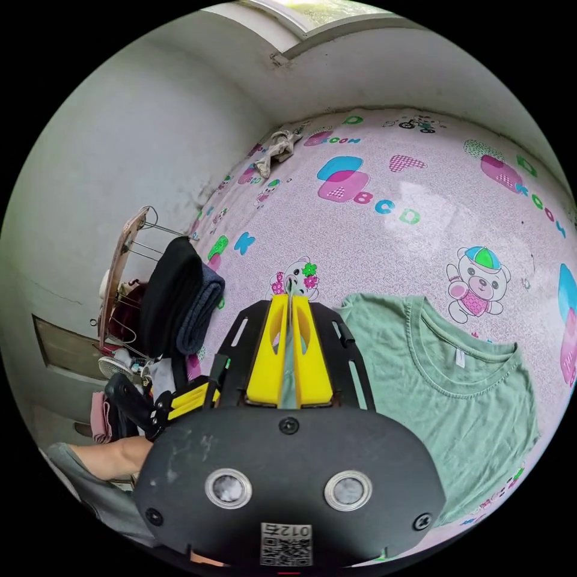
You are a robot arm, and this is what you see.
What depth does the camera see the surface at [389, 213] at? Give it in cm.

I'd estimate 42.7 cm.

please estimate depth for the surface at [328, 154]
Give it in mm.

About 695 mm from the camera.

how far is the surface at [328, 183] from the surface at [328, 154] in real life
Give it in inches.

Estimated: 11.1 in.

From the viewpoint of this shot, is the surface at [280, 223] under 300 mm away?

No

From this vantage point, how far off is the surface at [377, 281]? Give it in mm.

About 400 mm.

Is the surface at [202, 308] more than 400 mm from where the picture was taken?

Yes

